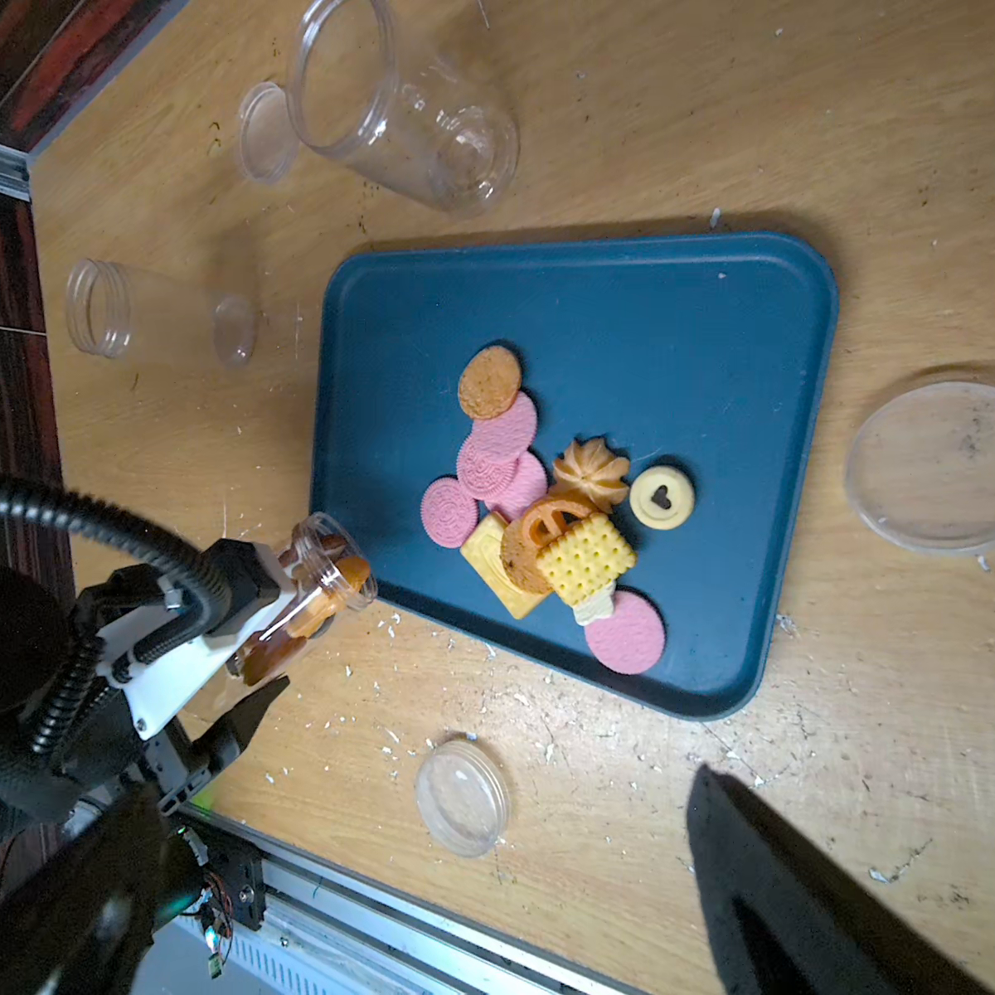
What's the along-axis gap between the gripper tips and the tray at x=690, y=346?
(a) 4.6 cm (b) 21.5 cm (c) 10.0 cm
(b)
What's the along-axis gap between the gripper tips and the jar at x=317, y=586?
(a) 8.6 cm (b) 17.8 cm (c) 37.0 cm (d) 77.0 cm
(b)
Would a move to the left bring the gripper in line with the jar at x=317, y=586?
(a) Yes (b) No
(a)
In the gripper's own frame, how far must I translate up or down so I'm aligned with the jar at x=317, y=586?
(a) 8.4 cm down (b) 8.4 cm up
(a)
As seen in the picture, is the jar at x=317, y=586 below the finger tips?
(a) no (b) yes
(a)
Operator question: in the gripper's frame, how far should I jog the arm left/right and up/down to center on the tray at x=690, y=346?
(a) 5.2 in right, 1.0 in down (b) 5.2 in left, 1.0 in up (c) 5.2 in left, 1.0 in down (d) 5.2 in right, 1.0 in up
(d)
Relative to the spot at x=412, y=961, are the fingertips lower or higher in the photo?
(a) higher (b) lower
(a)
